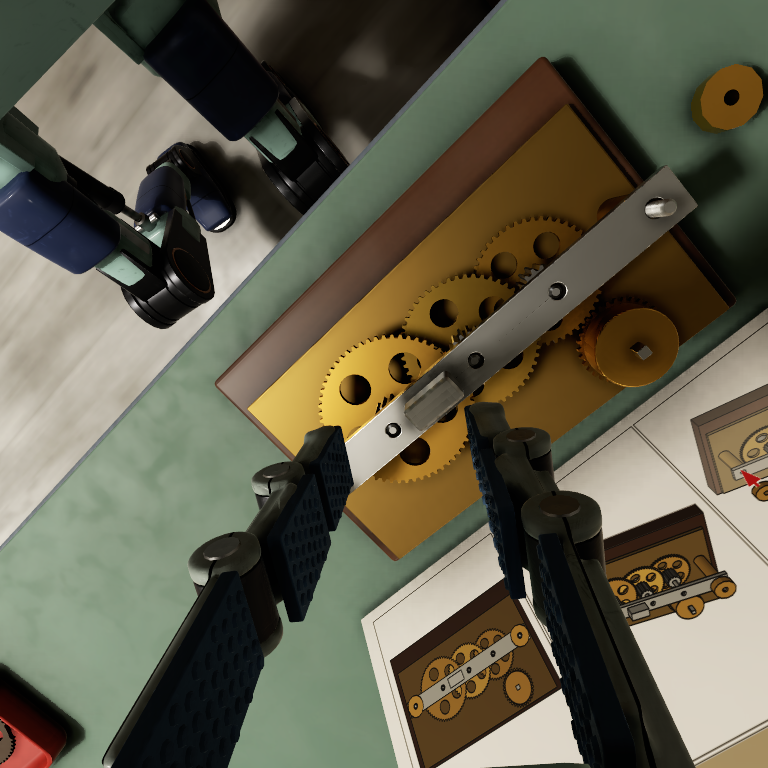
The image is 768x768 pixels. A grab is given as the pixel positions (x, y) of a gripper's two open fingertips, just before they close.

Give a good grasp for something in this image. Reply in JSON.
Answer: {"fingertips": [[702, 50], [730, 155]]}

